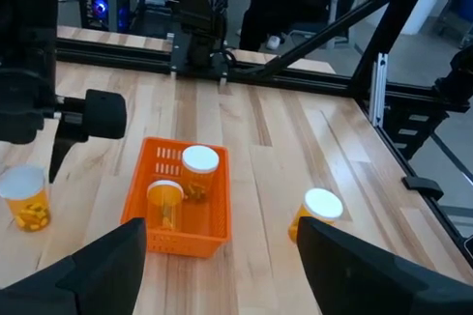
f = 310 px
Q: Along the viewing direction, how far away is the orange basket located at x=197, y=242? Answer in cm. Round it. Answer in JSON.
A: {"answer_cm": 33}
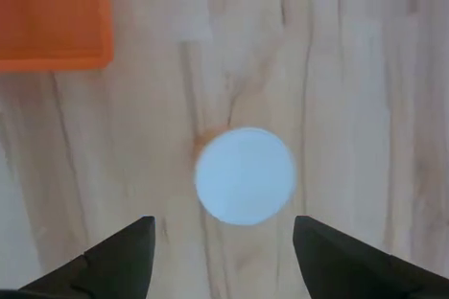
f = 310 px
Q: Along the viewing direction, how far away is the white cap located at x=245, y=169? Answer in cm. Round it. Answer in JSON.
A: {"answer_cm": 14}
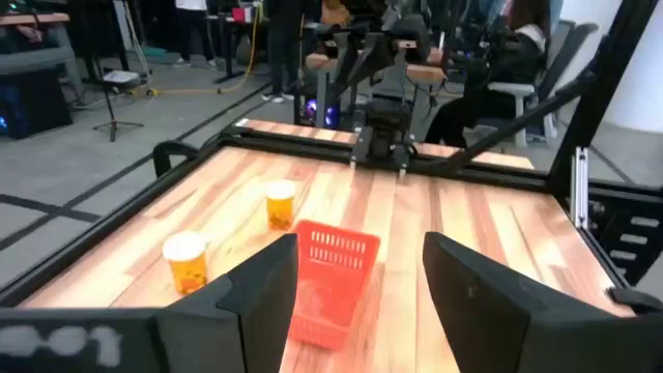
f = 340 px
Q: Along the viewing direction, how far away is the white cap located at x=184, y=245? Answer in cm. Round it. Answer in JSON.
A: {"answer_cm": 39}
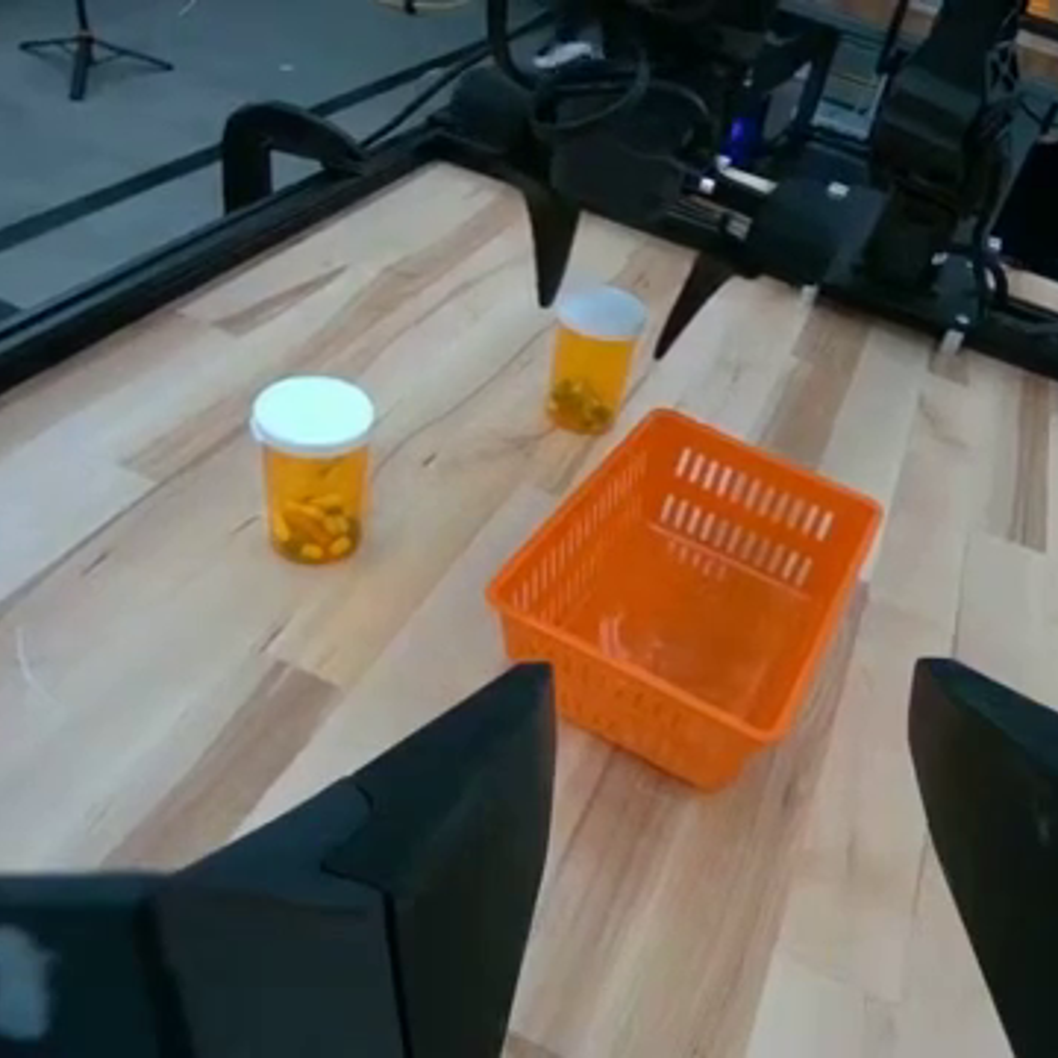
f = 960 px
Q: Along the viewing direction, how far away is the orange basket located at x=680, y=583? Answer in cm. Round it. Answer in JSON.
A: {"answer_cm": 44}
